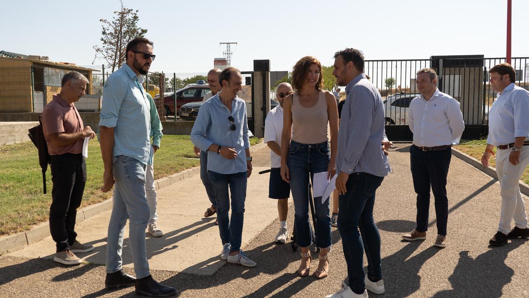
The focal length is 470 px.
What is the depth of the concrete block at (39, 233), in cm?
544.5
